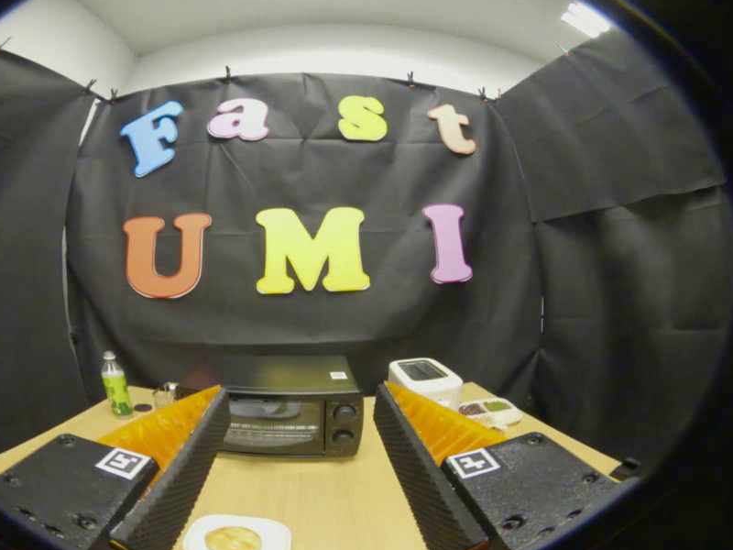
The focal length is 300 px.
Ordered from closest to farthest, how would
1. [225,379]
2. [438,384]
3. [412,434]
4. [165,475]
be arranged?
[165,475] → [412,434] → [225,379] → [438,384]

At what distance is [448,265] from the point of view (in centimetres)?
97.6

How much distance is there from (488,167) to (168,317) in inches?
50.92

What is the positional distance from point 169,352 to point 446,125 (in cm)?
138.9

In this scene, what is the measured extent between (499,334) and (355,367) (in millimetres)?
552

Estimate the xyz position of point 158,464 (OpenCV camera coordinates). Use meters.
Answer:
(-0.059, 0.067, 0.056)

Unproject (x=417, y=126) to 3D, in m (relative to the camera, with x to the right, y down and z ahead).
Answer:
(0.232, -0.670, 1.048)

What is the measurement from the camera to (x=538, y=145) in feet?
3.178

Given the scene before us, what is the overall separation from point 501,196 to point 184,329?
4.039 ft

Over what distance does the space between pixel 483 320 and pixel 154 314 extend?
1091mm

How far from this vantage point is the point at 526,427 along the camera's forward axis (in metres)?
0.541

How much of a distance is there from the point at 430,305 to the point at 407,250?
214 mm

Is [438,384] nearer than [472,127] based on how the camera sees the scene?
Yes

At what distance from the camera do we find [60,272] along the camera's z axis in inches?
23.09

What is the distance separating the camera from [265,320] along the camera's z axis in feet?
2.680

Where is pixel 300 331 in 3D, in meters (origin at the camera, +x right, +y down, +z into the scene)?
(-0.185, 0.187, 0.835)

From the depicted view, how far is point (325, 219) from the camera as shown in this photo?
0.942 meters

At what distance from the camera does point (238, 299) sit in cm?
81.2

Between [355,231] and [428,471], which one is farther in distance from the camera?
[355,231]

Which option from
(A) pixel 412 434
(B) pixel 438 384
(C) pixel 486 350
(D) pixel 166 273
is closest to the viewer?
(A) pixel 412 434

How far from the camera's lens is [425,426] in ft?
0.336

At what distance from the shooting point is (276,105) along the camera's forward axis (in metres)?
0.937

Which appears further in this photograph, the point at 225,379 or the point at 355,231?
the point at 355,231
